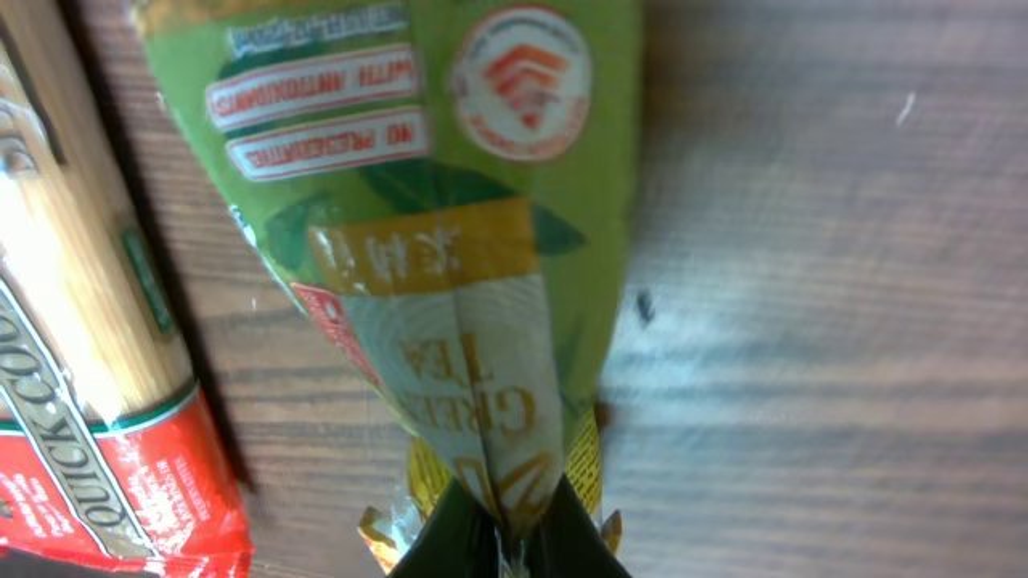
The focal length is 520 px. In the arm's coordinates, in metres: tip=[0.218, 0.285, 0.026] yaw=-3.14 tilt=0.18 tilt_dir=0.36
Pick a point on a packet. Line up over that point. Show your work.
Packet: pixel (119, 496)
Where the gripper would land: (534, 362)
Error right in the picture ≈ -0.105 m
Error up in the picture ≈ -0.038 m
Picture right, in the arm's axes = (cos(yaw), sin(yaw)) = (cos(-3.14), sin(-3.14)) = (-1.000, -0.002)
Picture up, in the arm's axes = (-sin(yaw), cos(yaw)) = (0.002, -1.000)
Move = error right × picture right + error up × picture up = -0.105 × (-1.000, -0.002) + (-0.038) × (0.002, -1.000) = (0.105, 0.038) m
Goal = tip + move = (0.218, 0.285) + (0.105, 0.038) = (0.323, 0.323) m
Distance to move = √(0.105² + 0.038²) = 0.112 m
Lined up to begin with (within 0.02 m)? 0.112 ≥ 0.02, so no
